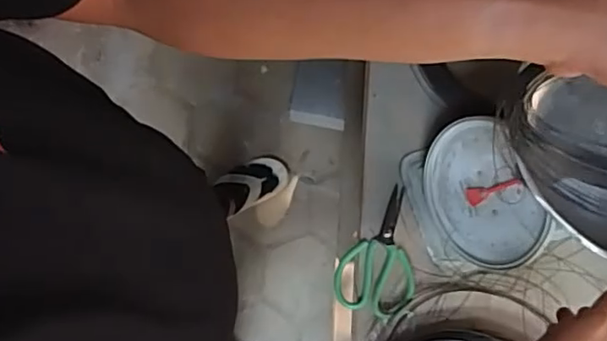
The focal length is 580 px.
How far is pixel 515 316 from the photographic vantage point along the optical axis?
78.1 centimetres

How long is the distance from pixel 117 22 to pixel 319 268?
1166 mm

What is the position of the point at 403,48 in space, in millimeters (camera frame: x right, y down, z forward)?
(56, -68, 324)

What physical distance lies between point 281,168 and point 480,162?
84.4 centimetres

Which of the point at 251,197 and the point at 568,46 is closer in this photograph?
the point at 568,46

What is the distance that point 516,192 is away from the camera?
67.7 cm

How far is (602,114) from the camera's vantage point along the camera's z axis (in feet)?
1.899

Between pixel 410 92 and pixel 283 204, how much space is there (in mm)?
707

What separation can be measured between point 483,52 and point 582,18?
0.055 meters

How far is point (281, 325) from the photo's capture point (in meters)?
1.449

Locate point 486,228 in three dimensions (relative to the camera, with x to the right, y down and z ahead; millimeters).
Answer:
(227, 72, 719)

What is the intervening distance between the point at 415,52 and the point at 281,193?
118.3 centimetres

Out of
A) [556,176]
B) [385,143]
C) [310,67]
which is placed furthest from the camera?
[310,67]

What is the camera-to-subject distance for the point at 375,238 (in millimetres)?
793

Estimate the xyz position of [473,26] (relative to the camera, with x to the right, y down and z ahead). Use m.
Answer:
(0.086, -0.074, 0.297)

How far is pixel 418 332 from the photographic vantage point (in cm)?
75.0

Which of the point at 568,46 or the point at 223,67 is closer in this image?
the point at 568,46

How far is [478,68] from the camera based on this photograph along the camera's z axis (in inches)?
32.29

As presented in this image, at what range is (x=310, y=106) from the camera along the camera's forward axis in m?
1.482

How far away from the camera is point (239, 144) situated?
156.9 centimetres

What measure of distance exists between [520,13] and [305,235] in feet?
4.043

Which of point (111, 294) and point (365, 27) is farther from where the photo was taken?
point (365, 27)

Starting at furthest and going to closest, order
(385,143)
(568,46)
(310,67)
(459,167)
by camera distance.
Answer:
(310,67) > (385,143) > (459,167) > (568,46)
